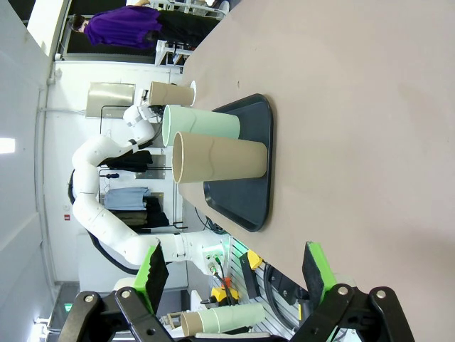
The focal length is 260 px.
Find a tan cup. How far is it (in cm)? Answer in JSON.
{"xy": [202, 158], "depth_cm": 39.2}
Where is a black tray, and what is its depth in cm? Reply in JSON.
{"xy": [240, 199], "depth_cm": 55.3}
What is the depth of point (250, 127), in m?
0.508
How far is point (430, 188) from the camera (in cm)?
19.3
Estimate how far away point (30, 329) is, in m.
2.291
